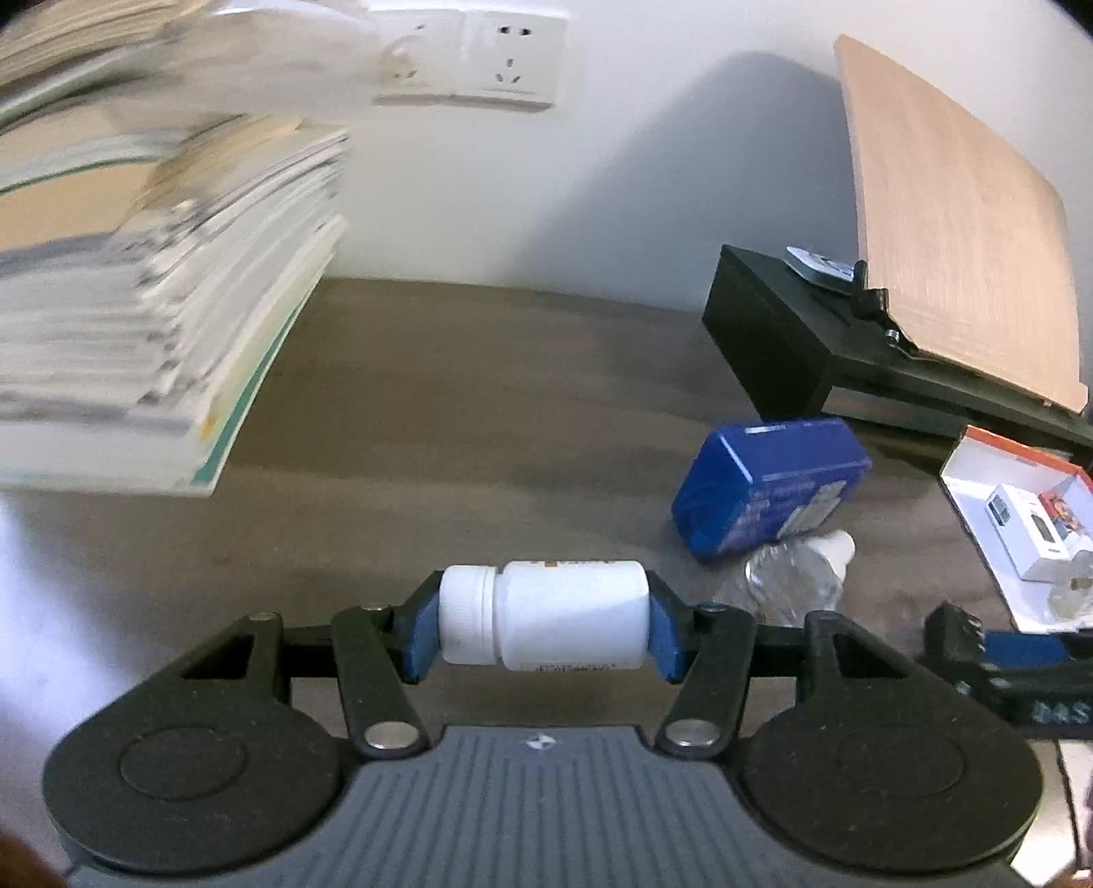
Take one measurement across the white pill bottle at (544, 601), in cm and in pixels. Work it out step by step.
Actual size ≈ 2.9 cm
Endpoints: (544, 561), (544, 670)
Apparent size = 670 − 561 = 109 px
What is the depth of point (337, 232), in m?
0.376
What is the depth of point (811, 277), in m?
0.342
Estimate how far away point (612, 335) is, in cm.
38.4
